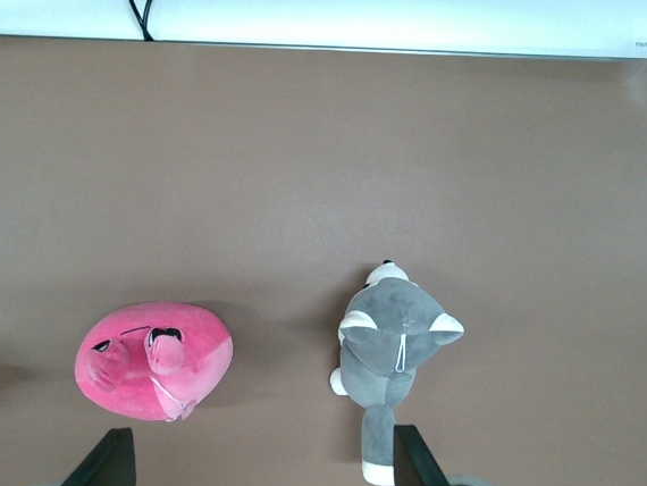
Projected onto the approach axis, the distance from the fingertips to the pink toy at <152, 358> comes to 0.280 metres.
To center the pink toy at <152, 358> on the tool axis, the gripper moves 0.130 metres left and 0.058 metres down.
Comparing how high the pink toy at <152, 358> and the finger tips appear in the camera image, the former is higher.
